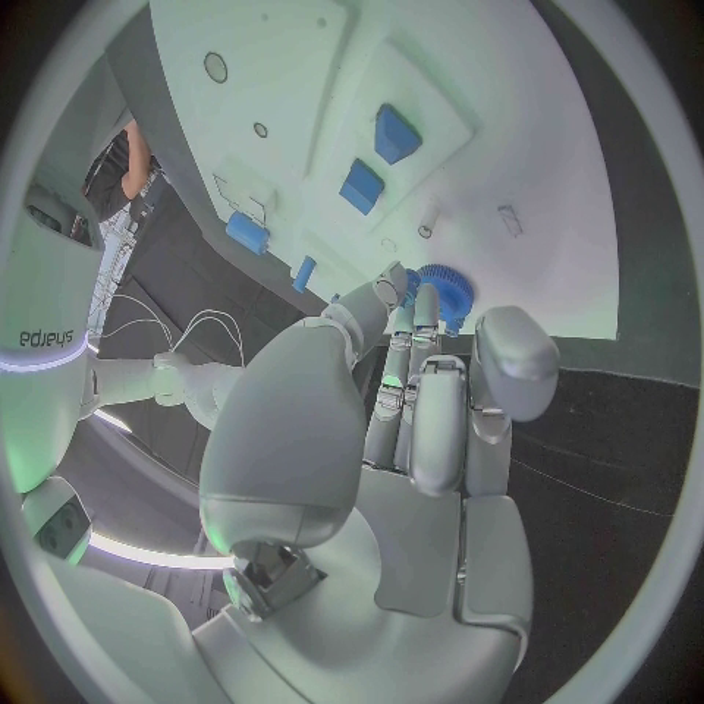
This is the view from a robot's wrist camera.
The spot at (x=210, y=258) lies at roughly 1019 millimetres from the camera.
Looking at the spot at (x=439, y=263) and the spot at (x=197, y=305), the camera sits closer to the spot at (x=439, y=263).
The spot at (x=317, y=261) has a depth from the camera of 271 millimetres.
The spot at (x=305, y=151) lies at roughly 112 millimetres from the camera.
In this image, the depth of the spot at (x=297, y=257) is roughly 297 millimetres.
A string stretched from the spot at (x=210, y=258) to the spot at (x=197, y=305) would measure 256 millimetres.
